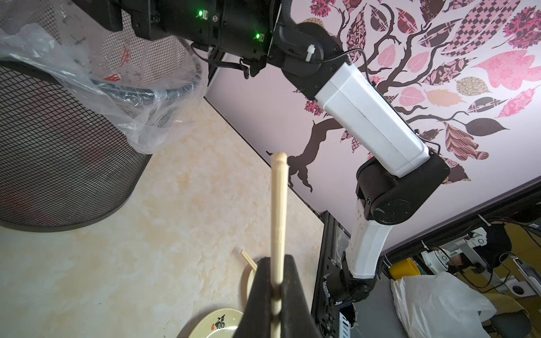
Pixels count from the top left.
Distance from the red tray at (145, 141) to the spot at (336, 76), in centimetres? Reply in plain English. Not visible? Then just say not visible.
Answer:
not visible
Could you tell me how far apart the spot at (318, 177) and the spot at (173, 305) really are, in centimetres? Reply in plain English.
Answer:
Around 61.6 centimetres, point to point.
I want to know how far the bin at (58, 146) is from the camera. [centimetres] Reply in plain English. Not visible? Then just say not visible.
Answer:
Its depth is about 17.2 centimetres.
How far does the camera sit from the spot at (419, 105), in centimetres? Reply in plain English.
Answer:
Estimated at 58.8 centimetres.
